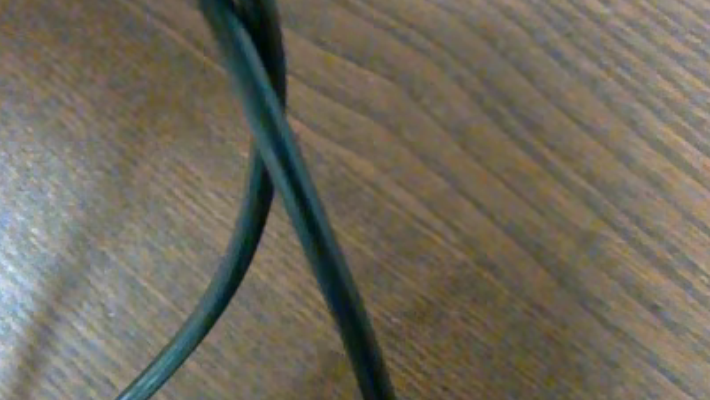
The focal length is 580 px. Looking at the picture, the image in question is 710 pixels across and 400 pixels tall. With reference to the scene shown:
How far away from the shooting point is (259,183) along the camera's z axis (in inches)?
4.16

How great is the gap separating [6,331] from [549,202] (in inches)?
4.06

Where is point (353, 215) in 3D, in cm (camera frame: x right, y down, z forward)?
(0.0, 0.3, 10.5)

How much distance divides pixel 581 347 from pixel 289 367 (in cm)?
5.1

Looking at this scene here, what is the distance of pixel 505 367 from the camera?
0.321 ft

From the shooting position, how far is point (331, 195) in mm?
107

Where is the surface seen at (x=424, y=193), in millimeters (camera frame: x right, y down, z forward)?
(13, -1, 105)

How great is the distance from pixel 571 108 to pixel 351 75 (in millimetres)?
41

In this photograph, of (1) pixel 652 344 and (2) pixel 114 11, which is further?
(2) pixel 114 11

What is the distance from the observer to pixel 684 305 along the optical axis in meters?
0.097

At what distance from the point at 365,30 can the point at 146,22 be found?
1.73 inches

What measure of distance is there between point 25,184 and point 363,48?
70 mm

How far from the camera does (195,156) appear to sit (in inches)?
4.34

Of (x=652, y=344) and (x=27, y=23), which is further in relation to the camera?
(x=27, y=23)

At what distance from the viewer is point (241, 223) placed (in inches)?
4.13

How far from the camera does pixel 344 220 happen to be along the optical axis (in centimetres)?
10.5

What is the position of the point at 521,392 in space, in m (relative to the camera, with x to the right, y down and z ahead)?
(0.029, 0.033, 0.097)

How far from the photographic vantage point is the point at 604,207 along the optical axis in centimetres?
10.2

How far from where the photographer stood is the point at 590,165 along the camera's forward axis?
10.4 cm
